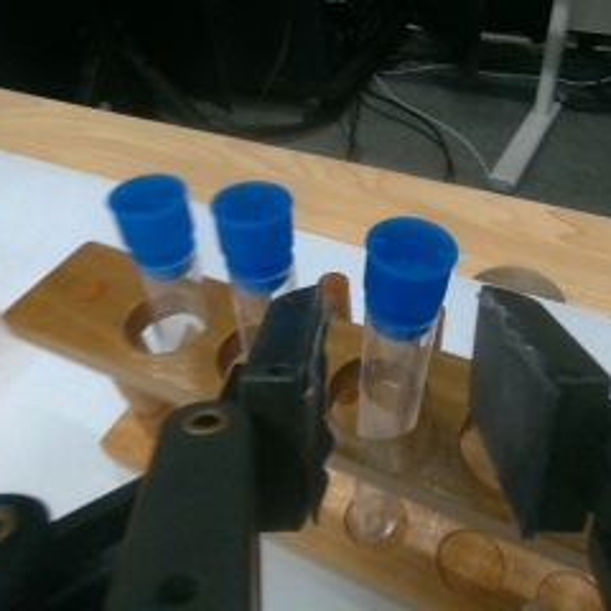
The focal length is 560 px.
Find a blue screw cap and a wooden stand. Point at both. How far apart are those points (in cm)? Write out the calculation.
Blue screw cap: at (148, 199), depth: about 11.5 cm
Wooden stand: at (456, 563), depth: about 16.4 cm
Difference in the image plane: about 12.4 cm
Depth difference = 16.4 - 11.5 = 4.9 cm
Straight-line distance = sqrt(difference in the image plane^2 + depth difference^2) = sqrt(12.4^2 + 4.9^2) = 13.3 cm
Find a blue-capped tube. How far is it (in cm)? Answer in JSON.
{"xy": [411, 248], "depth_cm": 9.6}
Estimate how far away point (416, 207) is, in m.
0.339
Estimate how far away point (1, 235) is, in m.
0.319
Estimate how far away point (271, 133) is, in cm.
154.5
